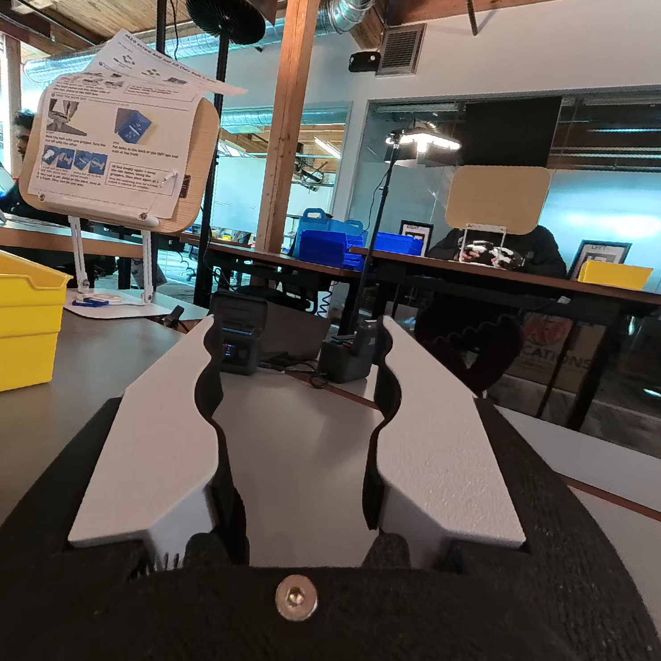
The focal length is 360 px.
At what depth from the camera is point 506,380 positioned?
134.05 inches

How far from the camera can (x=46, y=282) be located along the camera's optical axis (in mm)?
311

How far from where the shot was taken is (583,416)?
169.2 cm

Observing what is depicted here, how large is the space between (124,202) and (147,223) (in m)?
0.062

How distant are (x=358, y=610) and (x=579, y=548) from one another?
0.040m

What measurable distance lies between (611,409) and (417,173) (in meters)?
2.759

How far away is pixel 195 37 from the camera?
3.733 m

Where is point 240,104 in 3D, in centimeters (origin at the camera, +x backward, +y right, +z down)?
(-455.0, -114.8, -278.5)

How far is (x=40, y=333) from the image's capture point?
290 millimetres

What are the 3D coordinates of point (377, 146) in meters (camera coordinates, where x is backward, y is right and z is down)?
(-4.032, 0.474, -1.949)

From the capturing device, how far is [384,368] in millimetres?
107

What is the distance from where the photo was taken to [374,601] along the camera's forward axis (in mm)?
48

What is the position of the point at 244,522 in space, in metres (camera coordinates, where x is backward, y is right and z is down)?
(-0.204, -0.052, 0.115)

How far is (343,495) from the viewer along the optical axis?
0.251 m

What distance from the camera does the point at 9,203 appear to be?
127.9 cm
